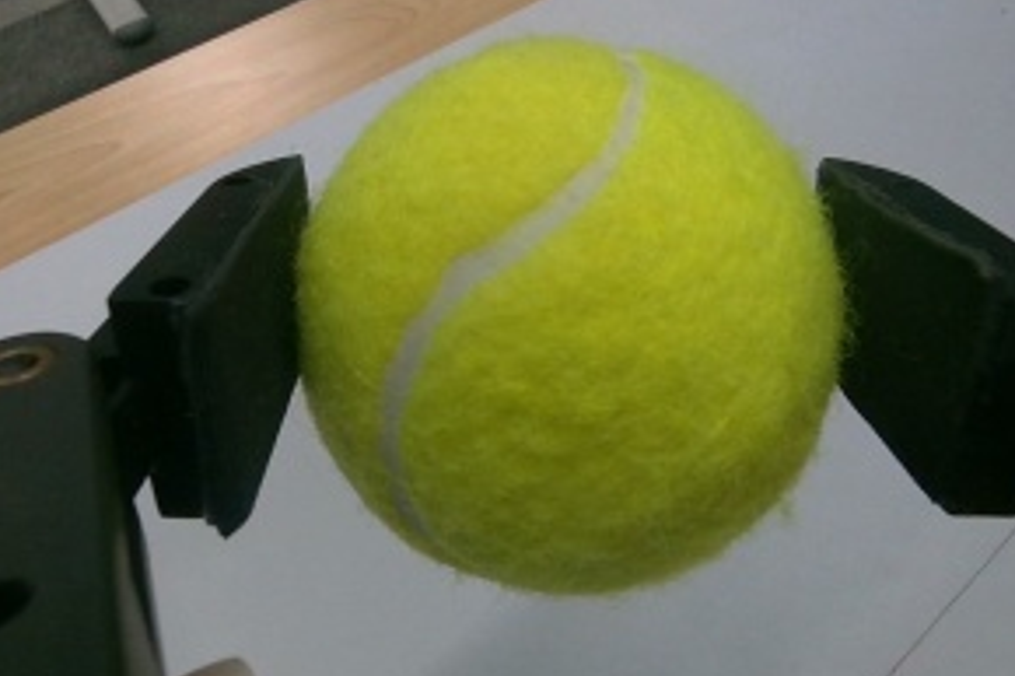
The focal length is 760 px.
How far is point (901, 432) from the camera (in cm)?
9.1
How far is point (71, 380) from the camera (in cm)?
7.1
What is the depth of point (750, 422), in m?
0.080
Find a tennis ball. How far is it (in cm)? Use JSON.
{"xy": [568, 281], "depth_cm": 7.6}
